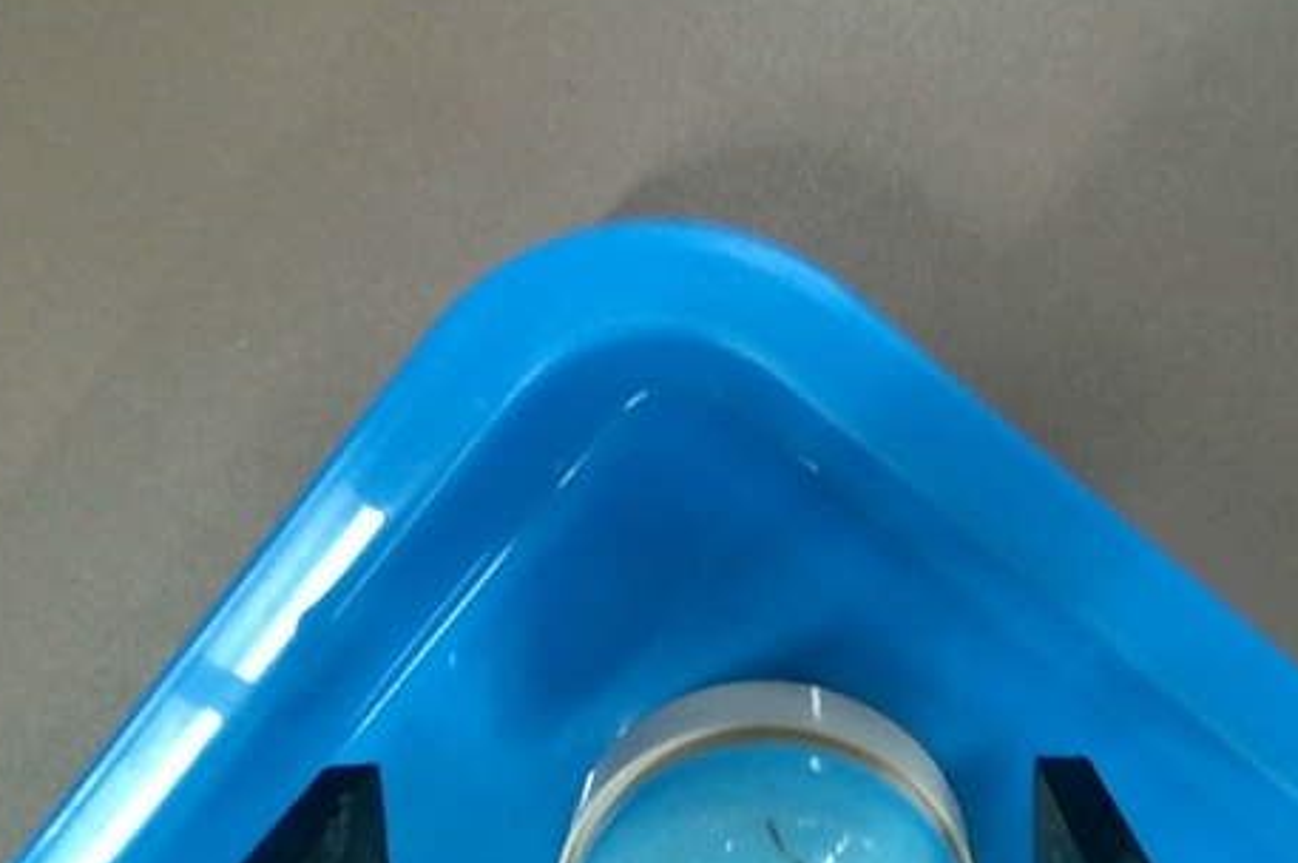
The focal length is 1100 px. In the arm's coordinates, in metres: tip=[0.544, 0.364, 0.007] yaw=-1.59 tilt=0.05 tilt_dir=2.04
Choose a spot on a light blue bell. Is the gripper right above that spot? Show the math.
Light blue bell: pixel (768, 855)
Where the gripper would land: (709, 779)
Gap right in the picture ≈ 0.011 m
Gap up in the picture ≈ 0.002 m
Picture right, in the arm's axes = (cos(yaw), sin(yaw)) = (cos(-1.59), sin(-1.59)) = (-0.019, -1.000)
Picture up, in the arm's axes = (-sin(yaw), cos(yaw)) = (1.000, -0.019)
Move = gap right · picture right + gap up · picture up = 0.011 · (-0.019, -1.000) + 0.002 · (1.000, -0.019) = (0.002, -0.011) m
Goal = tip + move = (0.544, 0.364) + (0.002, -0.011) = (0.546, 0.353) m
Length of the move = √(0.002² + (-0.011)²) = 0.011 m
Lined up (within 0.02 m)? 0.011 < 0.02, so yes
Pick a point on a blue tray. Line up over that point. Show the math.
Blue tray: pixel (717, 276)
Where the gripper would land: (709, 779)
Gap right in the picture ≈ 0.006 m
Gap up in the picture ≈ 0.076 m
Picture right, in the arm's axes = (cos(yaw), sin(yaw)) = (cos(-1.59), sin(-1.59)) = (-0.019, -1.000)
Picture up, in the arm's axes = (-sin(yaw), cos(yaw)) = (1.000, -0.019)
Move = gap right · picture right + gap up · picture up = 0.006 · (-0.019, -1.000) + 0.076 · (1.000, -0.019) = (0.076, -0.007) m
Goal = tip + move = (0.544, 0.364) + (0.076, -0.007) = (0.620, 0.357) m
Length of the move = √(0.076² + (-0.007)²) = 0.076 m
Lined up before the move (within 0.02 m)? 0.076 ≥ 0.02, so no
